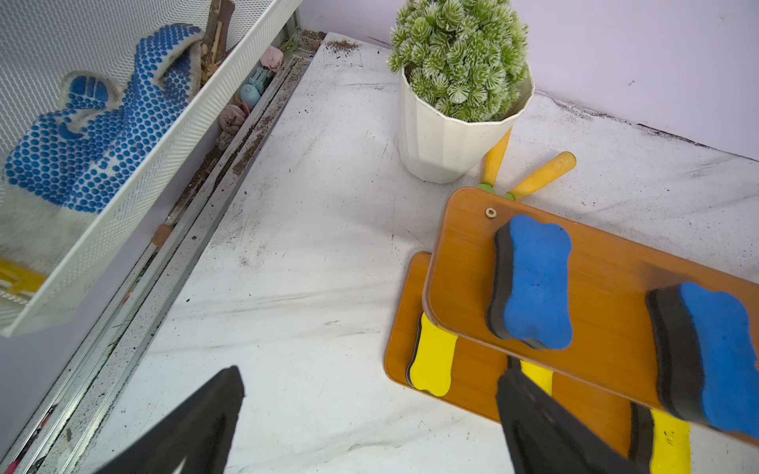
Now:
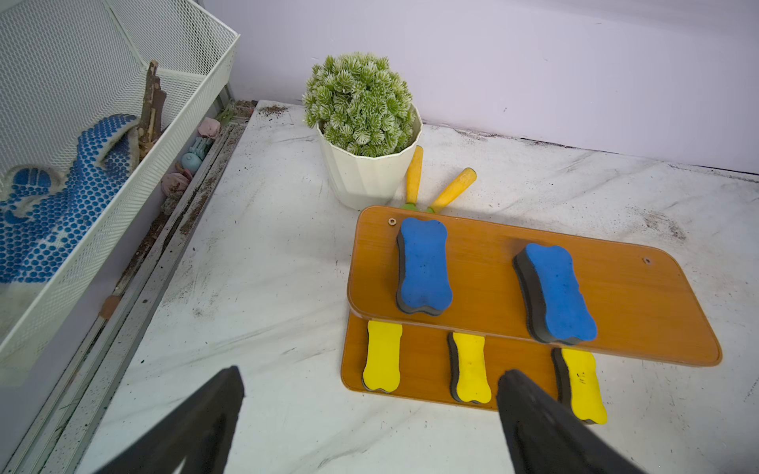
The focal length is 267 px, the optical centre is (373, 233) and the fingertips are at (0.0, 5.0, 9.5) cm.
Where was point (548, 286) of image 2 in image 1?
[710, 349]
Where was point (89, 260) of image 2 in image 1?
[141, 195]
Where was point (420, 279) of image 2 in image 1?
[531, 302]
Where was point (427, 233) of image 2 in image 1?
[544, 241]
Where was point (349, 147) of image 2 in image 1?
[438, 104]
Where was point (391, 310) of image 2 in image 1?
[479, 329]
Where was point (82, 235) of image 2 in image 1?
[135, 166]
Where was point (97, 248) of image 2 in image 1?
[149, 182]
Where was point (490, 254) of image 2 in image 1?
[616, 281]
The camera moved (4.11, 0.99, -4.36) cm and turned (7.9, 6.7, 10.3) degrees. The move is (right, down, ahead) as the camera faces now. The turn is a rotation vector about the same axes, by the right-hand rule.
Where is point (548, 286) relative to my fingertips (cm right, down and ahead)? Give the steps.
In image 1: (710, 349)
Lens distortion: small
Without the rotation = (710, 349) rotated by (-7.9, -6.7, -10.3) degrees = (669, 320)
Disparity in x = 669 - 548 = 121 px
Pixels from centre = 669 - 373 = 296 px
Depth = (focal length * move right - pixels from centre * move ahead) / disparity = (267 * 4.11 - 296 * (-4.36)) / 121 = (1097.37 - (-1290.56)) / 121 = 2387.93 / 121 = 19.7 cm
Right of the camera ≈ 12.9 cm
Down from the camera ≈ 3.7 cm
From the fingertips = (right, down, depth) - fingertips = (12.9, 3.7, 19.7) - (0.0, 5.0, 9.5) = (12.9, -1.3, 10.2) cm
Between the fingers? no
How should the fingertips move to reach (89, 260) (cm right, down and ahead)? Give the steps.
In image 1: (141, 195)
Lens distortion: small, but non-square pixels can throw off triangulation
Depth by eye ≈ 17.6 cm
Right of the camera = (x - centre x) * depth / focal length = (89 - 373) * 17.6 / 267 = -18.7 cm
Down from the camera = (y - centre y) * depth / focal length = (260 - 233) * 17.6 / 267 = 1.8 cm
From the fingertips = (right, down, depth) - fingertips = (-18.7, 1.8, 17.6) - (0.0, 5.0, 9.5) = (-18.7, -3.2, 8.1) cm
Between the fingers? no
